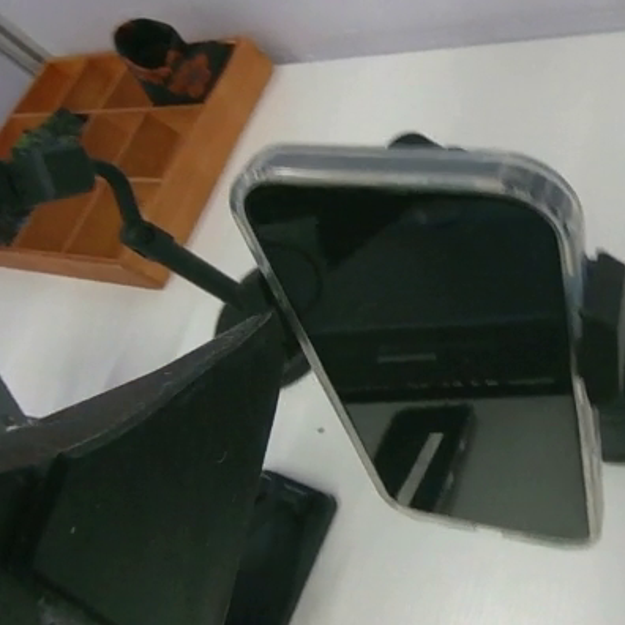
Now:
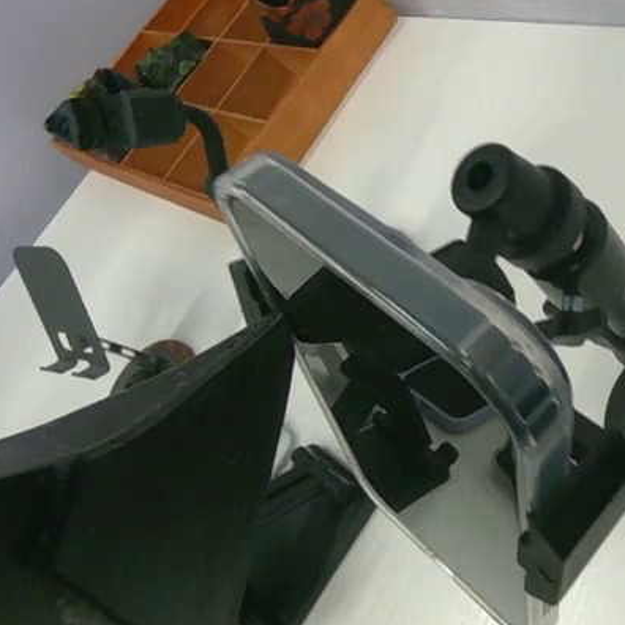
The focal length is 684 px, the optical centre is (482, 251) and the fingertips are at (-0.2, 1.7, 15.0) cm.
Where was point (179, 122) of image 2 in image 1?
[90, 173]
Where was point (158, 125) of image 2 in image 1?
[72, 176]
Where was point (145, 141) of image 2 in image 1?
[62, 192]
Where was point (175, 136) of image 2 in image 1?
[88, 187]
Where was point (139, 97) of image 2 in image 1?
[50, 152]
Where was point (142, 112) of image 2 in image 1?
[55, 166]
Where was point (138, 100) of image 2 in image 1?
[49, 155]
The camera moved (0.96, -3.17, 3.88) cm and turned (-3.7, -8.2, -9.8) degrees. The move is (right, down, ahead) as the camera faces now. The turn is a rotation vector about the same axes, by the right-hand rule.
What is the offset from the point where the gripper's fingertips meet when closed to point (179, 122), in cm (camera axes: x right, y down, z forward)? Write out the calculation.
In image 1: (90, 173)
Lens distortion: small
With the camera's turn undone = (90, 173) rotated by (3.7, 8.2, 9.8) degrees = (228, 80)
Parallax in x = 228 − 179 = 49 px
Pixels from centre = 228 − 482 = -254 px
Depth = (focal length × move right − pixels from centre × move ahead) / parallax = (684 × 0.96 − (-254) × 3.88) / 49 = (656.64 − (-985.52)) / 49 = 1642.16 / 49 = 33.5 cm
Right of the camera ≈ -15.0 cm
Down from the camera ≈ -6.4 cm
From the fingertips = (right, down, depth) − fingertips = (-15.0, -6.4, 33.5) − (-0.2, 1.7, 15.0) = (-14.8, -8.1, 18.5) cm
Between the fingers? no
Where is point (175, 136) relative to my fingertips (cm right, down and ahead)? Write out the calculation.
In image 1: (88, 187)
Lens distortion: small
With the camera's turn undone = (88, 187) rotated by (3.7, 8.2, 9.8) degrees = (224, 93)
Parallax in x = 224 − 175 = 49 px
Pixels from centre = 224 − 482 = -258 px
Depth = (focal length × move right − pixels from centre × move ahead) / parallax = (684 × 0.96 − (-258) × 3.88) / 49 = (656.64 − (-1001.04)) / 49 = 1657.68 / 49 = 33.8 cm
Right of the camera = (x − centre x) × depth / focal length = (175 − 482) × 33.8 / 684 = -15.2 cm
Down from the camera = (y − centre y) × depth / focal length = (136 − 251) × 33.8 / 684 = -5.7 cm
From the fingertips = (right, down, depth) − fingertips = (-15.2, -5.7, 33.8) − (-0.2, 1.7, 15.0) = (-15.0, -7.4, 18.8) cm
Between the fingers? no
